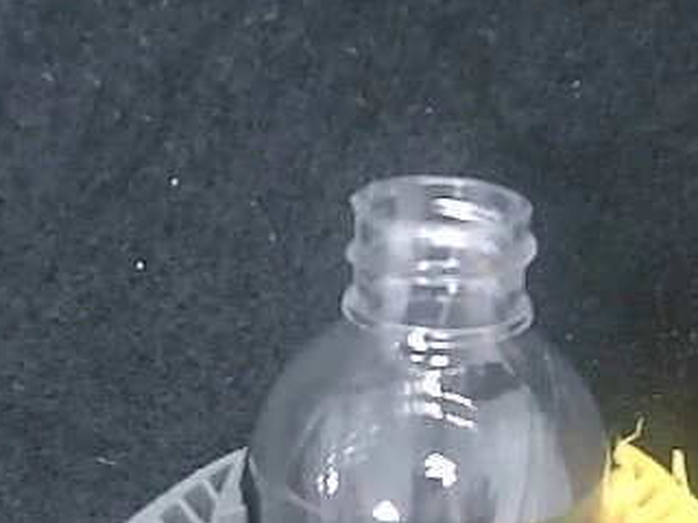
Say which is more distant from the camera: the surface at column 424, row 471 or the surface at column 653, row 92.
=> The surface at column 653, row 92.
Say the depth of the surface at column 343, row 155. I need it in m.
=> Approximately 0.132 m.
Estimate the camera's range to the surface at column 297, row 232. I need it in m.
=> Approximately 0.135 m.
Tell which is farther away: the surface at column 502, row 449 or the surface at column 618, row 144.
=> The surface at column 618, row 144.
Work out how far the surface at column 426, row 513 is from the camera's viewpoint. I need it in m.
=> Approximately 0.104 m.
